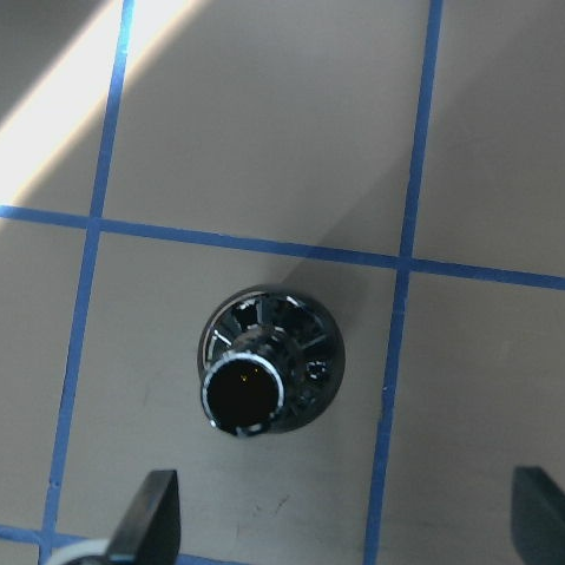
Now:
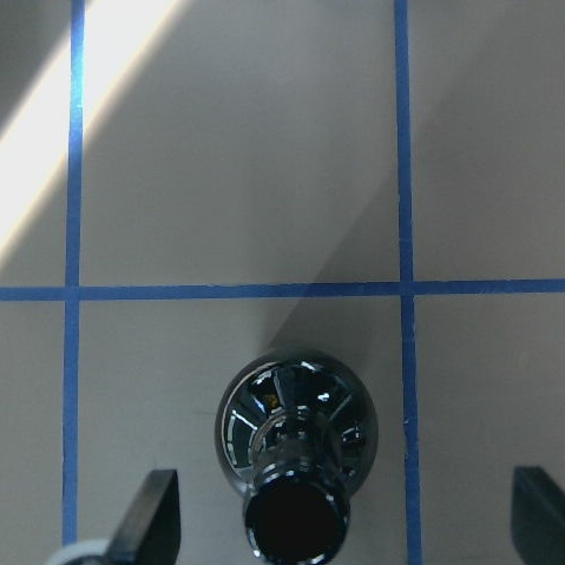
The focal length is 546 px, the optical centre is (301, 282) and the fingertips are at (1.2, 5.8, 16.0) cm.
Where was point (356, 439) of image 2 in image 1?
[322, 373]
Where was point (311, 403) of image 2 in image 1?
[288, 330]
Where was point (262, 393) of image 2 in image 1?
[244, 318]
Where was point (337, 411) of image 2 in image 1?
[310, 344]
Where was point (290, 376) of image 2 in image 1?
[273, 306]
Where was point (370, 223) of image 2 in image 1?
[379, 197]
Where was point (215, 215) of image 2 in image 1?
[233, 170]
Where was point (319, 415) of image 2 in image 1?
[292, 340]
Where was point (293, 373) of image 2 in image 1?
[276, 304]
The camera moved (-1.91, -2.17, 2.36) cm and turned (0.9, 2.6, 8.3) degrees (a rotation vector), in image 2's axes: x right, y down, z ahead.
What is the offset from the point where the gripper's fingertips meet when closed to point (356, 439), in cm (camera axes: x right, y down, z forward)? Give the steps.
In image 1: (322, 373)
Lens distortion: small
Corrected for the turn = (322, 373) rotated by (-0.9, -2.6, -8.3) degrees = (311, 379)
Parallax in y = 379 - 439 = -60 px
Pixels from centre = 379 - 282 = 97 px
Depth = (focal length * move down - pixels from centre * move ahead) / parallax = (546 * (-2.17) - 97 * 2.36) / (-60) = (-1184.82 - 228.92) / (-60) = -1413.74 / (-60) = 23.6 cm
Right of the camera = (x - centre x) * depth / focal length = (356 - 301) * 23.6 / 546 = 2.4 cm
Down from the camera = (y - centre y) * depth / focal length = (439 - 282) * 23.6 / 546 = 6.8 cm
From the fingertips = (right, down, depth) - fingertips = (2.4, 6.8, 23.6) - (1.2, 5.8, 16.0) = (1.2, 1.0, 7.6) cm
Between the fingers? no
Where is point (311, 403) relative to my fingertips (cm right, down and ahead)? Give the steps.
In image 1: (288, 330)
Lens distortion: small
Corrected for the turn = (288, 330) rotated by (-0.9, -2.6, -8.3) degrees = (271, 342)
Parallax in y = 342 - 403 = -61 px
Pixels from centre = 342 - 282 = 60 px
Depth = (focal length * move down - pixels from centre * move ahead) / parallax = (546 * (-2.17) - 60 * 2.36) / (-61) = (-1184.82 - 141.6) / (-61) = -1326.42 / (-61) = 21.7 cm
Right of the camera = (x - centre x) * depth / focal length = (311 - 301) * 21.7 / 546 = 0.4 cm
Down from the camera = (y - centre y) * depth / focal length = (403 - 282) * 21.7 / 546 = 4.8 cm
From the fingertips = (right, down, depth) - fingertips = (0.4, 4.8, 21.7) - (1.2, 5.8, 16.0) = (-0.8, -1.0, 5.7) cm
Between the fingers? no
